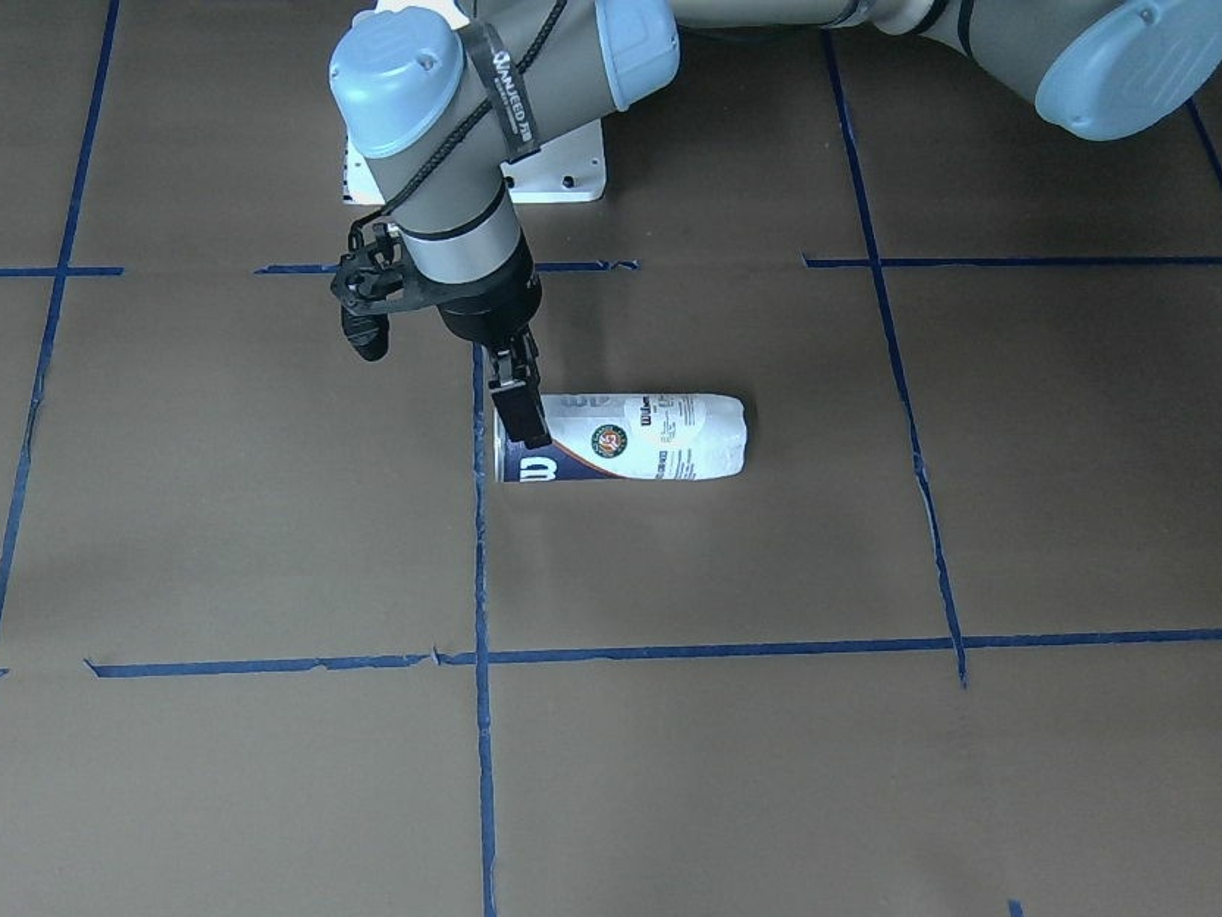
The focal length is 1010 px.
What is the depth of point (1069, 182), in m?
1.070
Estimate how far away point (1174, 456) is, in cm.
94.3
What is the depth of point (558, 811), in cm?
78.3
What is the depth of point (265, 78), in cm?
108.0
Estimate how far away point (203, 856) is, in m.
0.762
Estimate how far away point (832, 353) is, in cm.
97.2
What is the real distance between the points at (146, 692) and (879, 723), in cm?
59.0
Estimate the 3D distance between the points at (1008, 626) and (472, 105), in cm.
61.7
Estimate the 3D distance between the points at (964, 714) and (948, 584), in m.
0.115
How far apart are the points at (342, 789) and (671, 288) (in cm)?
56.1
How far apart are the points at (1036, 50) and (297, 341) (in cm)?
64.3
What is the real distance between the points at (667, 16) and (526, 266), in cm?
17.8
